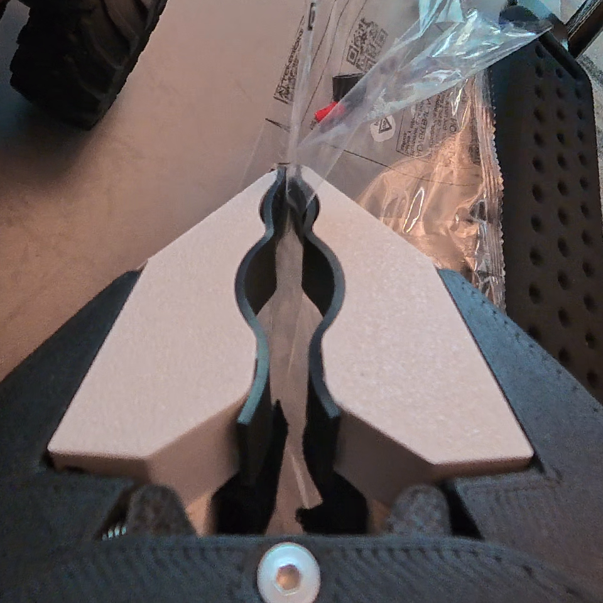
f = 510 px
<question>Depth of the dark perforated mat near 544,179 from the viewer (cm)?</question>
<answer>Looks like 28.4 cm.</answer>
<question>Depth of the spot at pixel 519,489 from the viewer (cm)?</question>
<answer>Looks like 6.5 cm.</answer>
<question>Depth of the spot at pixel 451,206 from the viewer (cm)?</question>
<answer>Looks like 20.9 cm.</answer>
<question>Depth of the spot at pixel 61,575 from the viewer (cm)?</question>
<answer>Looks like 5.4 cm.</answer>
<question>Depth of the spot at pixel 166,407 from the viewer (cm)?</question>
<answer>Looks like 7.3 cm.</answer>
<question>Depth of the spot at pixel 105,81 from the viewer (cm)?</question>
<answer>Looks like 13.0 cm.</answer>
